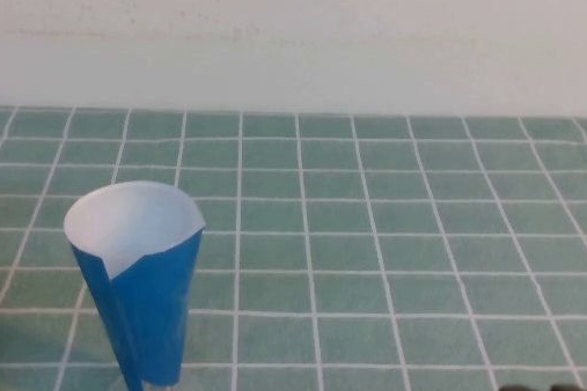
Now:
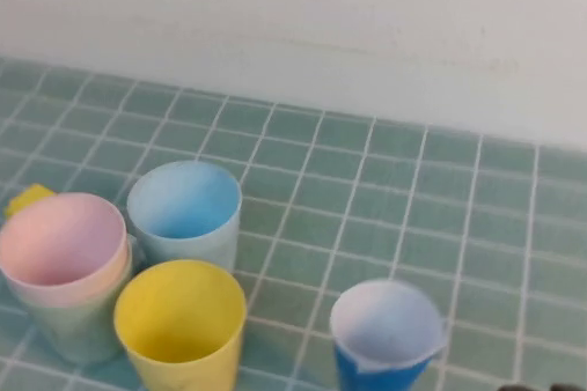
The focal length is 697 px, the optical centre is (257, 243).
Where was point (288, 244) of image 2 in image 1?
[44, 232]
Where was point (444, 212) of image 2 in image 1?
[214, 178]
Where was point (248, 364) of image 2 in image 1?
[2, 360]
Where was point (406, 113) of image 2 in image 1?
[161, 98]
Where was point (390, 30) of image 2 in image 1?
[122, 3]
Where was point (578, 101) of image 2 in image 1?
[319, 56]
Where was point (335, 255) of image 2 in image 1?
hidden
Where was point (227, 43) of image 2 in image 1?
out of view
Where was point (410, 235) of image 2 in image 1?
hidden
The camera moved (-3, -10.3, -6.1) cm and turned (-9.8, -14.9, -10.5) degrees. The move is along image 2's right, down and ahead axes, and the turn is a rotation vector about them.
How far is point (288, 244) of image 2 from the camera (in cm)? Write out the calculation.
Same point in image 1: (44, 232)
Lens distortion: small
Without the rotation = (44, 232) rotated by (9.8, 14.9, 10.5) degrees = (245, 93)
Disparity in y = 93 - 244 = -151 px
Pixels from centre = 93 - 243 = -150 px
Depth = (focal length × move down - pixels from centre × move ahead) / disparity = (697 × (-10.3) - (-150) × (-6.1)) / (-151) = (-7179.1 - 915) / (-151) = -8094.1 / (-151) = 53.6 cm
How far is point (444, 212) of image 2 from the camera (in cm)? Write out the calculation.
Same point in image 1: (214, 178)
Lens distortion: small
Without the rotation = (214, 178) rotated by (9.8, 14.9, 10.5) degrees = (423, 62)
Disparity in y = 62 - 212 = -150 px
Pixels from centre = 62 - 243 = -181 px
Depth = (focal length × move down - pixels from centre × move ahead) / disparity = (697 × (-10.3) - (-181) × (-6.1)) / (-150) = (-7179.1 - 1104.1) / (-150) = -8283.2 / (-150) = 55.2 cm
